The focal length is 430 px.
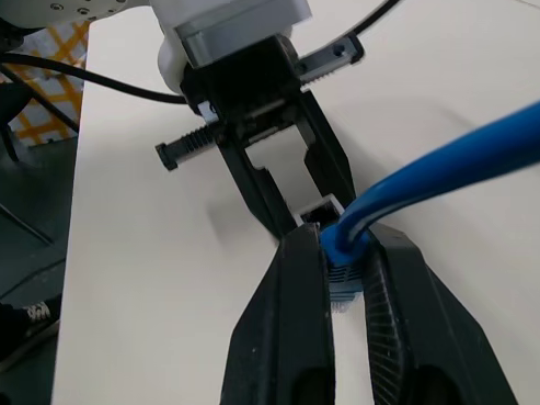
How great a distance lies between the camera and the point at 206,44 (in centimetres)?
13.5

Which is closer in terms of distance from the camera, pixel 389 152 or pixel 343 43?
pixel 343 43

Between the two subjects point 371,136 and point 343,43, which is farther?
point 371,136

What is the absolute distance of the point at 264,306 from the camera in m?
0.069

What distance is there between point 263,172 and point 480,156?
0.142 meters

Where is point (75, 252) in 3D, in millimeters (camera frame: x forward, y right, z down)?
(259, -114, 30)

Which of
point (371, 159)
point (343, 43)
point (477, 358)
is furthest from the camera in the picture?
point (371, 159)

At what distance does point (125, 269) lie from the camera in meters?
0.240

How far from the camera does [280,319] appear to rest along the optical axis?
0.212ft

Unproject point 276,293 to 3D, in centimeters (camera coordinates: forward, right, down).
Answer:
(7.0, 0.1, 1.5)

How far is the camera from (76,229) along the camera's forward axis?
0.273m

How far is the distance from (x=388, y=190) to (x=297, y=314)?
2.3 centimetres

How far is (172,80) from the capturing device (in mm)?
188

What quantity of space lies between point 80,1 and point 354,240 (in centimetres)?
22.1

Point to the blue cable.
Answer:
(477, 146)

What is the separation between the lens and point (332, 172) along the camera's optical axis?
0.194 metres

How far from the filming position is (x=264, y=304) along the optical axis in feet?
0.228

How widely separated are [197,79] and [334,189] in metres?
0.077
